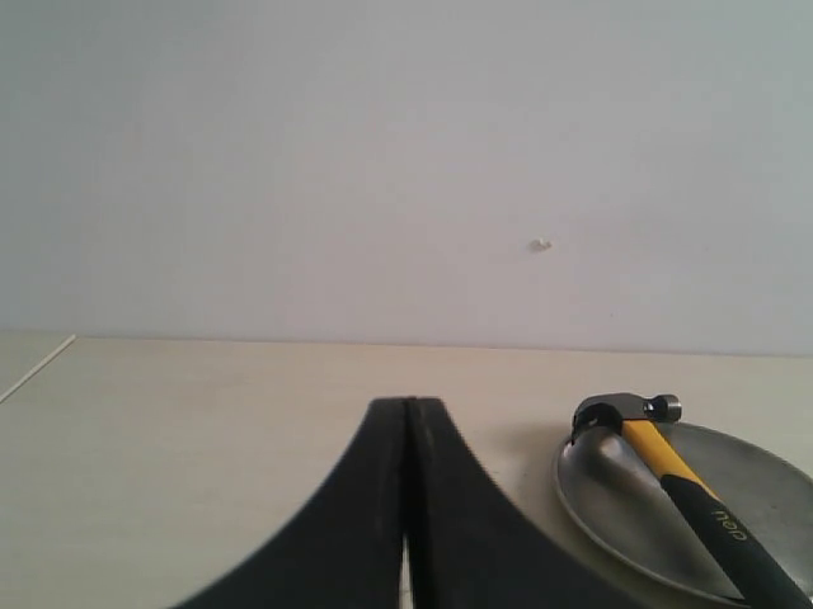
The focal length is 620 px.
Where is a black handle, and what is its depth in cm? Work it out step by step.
Pixel: (766, 586)
Endpoints: (715, 560), (748, 531)
Apparent size = sqrt((748 - 715)**2 + (560 - 531)**2) = 44 px
Real size ~ 2.6 cm
Depth = focal length * real size / apparent size = 620 * 2.6 / 44 = 36.6 cm
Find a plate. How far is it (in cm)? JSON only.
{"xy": [607, 491], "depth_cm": 46.3}
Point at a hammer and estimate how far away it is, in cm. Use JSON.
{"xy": [630, 415], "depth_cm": 50.3}
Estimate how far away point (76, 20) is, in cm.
56.1
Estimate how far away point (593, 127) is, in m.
0.60
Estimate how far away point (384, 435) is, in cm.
9.8
